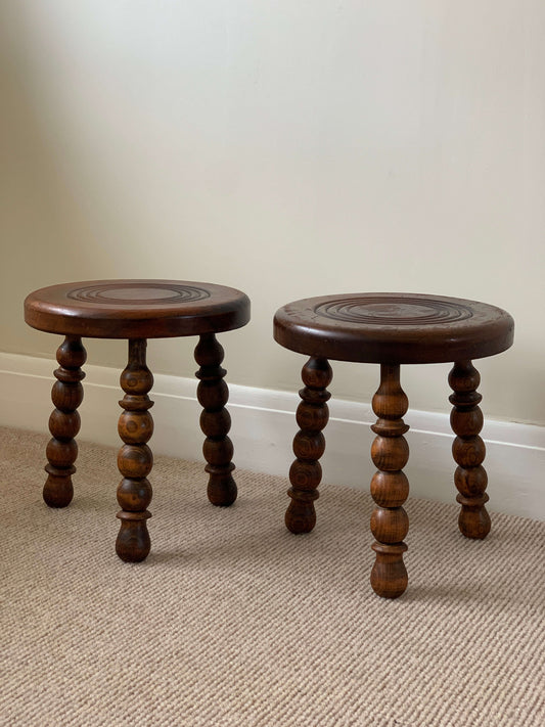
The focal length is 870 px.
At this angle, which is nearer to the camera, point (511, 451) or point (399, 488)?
point (399, 488)

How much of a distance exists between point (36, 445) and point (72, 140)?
1.87ft

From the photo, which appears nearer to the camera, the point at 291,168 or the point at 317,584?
the point at 317,584

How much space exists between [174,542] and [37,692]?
15.0 inches

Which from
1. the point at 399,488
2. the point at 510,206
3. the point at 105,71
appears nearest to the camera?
the point at 399,488

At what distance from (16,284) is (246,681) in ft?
3.41

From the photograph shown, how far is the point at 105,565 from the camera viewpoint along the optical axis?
3.86 feet

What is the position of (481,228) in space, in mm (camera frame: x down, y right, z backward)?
(-201, 311, -1304)

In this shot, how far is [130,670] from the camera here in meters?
0.94

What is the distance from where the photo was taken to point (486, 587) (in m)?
1.13

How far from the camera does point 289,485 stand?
1.48 meters

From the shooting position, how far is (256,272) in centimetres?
148

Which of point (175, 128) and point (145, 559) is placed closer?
point (145, 559)

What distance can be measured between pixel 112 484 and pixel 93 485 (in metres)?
0.03

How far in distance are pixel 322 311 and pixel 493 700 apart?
51 centimetres

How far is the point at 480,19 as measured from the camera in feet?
4.09

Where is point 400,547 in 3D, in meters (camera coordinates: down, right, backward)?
(0.23, 0.16, -1.09)

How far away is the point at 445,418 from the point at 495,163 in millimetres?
399

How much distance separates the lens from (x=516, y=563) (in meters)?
1.19

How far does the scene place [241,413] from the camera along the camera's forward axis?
1531 mm

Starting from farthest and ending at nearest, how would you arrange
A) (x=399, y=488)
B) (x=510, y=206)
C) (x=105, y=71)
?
1. (x=105, y=71)
2. (x=510, y=206)
3. (x=399, y=488)

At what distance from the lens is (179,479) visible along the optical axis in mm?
1498

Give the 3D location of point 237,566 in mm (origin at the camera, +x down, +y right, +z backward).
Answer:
(275, -47, -1180)
